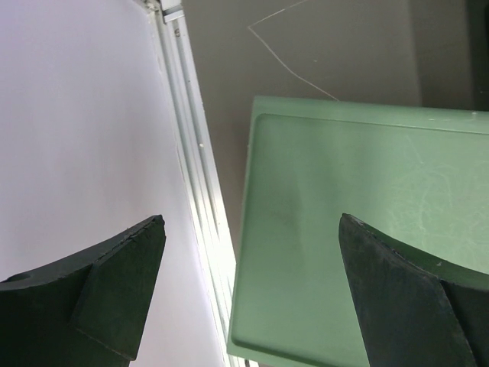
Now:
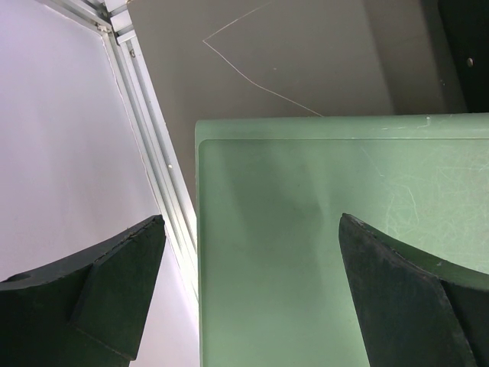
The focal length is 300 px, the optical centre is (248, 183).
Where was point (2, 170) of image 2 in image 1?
[58, 127]
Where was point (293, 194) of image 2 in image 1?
[337, 172]
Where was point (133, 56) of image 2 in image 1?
[177, 35]
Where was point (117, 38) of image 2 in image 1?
[164, 17]
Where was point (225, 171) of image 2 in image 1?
[276, 145]
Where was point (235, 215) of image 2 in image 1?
[280, 186]
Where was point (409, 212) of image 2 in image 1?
[444, 199]
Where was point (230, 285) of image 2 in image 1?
[267, 250]
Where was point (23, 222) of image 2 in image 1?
[71, 178]
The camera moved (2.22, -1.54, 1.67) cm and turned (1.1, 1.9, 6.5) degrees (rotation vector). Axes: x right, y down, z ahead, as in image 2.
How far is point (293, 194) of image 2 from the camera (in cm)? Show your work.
In image 1: (337, 172)
Lens distortion: small
Without the rotation = (337, 172) rotated by (-1.1, -1.9, -6.5) degrees = (325, 168)
Disparity in x = 325 - 293 = 32 px
Pixels from centre = 325 - 248 = 77 px
Depth = (focal length * move right - pixels from centre * move ahead) / disparity = (300 * 2.22 - 77 * 1.67) / 32 = (666 - 128.59) / 32 = 537.41 / 32 = 16.8 cm
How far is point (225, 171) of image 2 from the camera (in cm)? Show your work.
In image 1: (276, 145)
Lens distortion: small
Without the rotation = (276, 145) rotated by (-1.1, -1.9, -6.5) degrees = (262, 149)
Disparity in x = 262 - 225 = 37 px
Pixels from centre = 262 - 248 = 14 px
Depth = (focal length * move right - pixels from centre * move ahead) / disparity = (300 * 2.22 - 14 * 1.67) / 37 = (666 - 23.38) / 37 = 642.62 / 37 = 17.4 cm
